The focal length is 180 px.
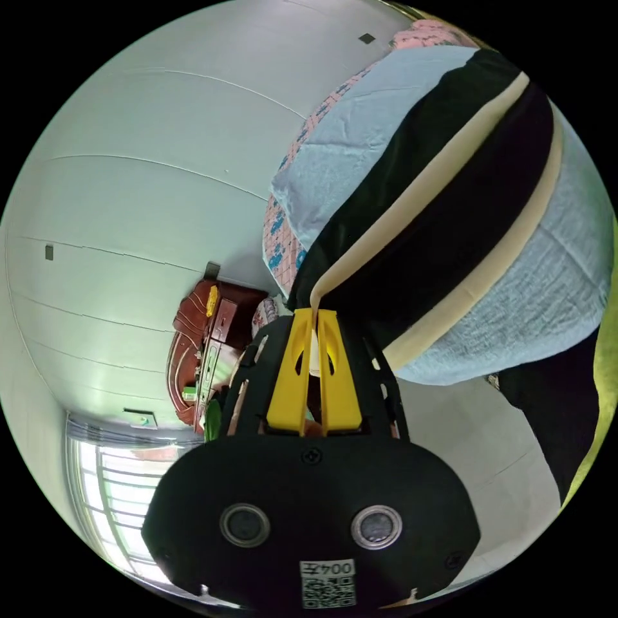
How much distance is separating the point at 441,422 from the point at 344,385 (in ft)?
4.34

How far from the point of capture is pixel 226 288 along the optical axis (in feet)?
4.29

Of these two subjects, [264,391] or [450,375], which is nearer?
[264,391]

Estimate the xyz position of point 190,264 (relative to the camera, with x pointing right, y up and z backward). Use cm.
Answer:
(-90.1, 36.9, -112.4)

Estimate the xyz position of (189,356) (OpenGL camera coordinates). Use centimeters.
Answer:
(-119.1, -39.7, -148.9)

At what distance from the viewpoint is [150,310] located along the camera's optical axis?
1081 millimetres

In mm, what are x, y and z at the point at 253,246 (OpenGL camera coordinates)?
(-454, 527, -1299)

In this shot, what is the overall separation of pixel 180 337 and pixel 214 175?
4.304ft

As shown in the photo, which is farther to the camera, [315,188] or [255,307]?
[255,307]

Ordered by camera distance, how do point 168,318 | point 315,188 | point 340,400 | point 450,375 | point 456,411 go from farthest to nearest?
point 168,318 → point 456,411 → point 315,188 → point 450,375 → point 340,400

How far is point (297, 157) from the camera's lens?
0.71 m

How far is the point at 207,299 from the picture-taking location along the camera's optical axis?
1287mm

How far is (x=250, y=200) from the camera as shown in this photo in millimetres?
1072

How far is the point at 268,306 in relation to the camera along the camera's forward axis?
128.3 centimetres

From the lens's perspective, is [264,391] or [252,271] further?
[252,271]

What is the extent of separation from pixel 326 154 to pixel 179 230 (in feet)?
3.44

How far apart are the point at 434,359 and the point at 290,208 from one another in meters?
0.67

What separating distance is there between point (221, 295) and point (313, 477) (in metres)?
1.38

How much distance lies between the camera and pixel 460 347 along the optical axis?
0.661 feet

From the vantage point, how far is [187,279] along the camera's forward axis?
3.825 feet

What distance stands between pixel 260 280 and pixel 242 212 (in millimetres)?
588

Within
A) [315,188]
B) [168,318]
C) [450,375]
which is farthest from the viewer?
[168,318]

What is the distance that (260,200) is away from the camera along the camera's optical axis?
1102 millimetres
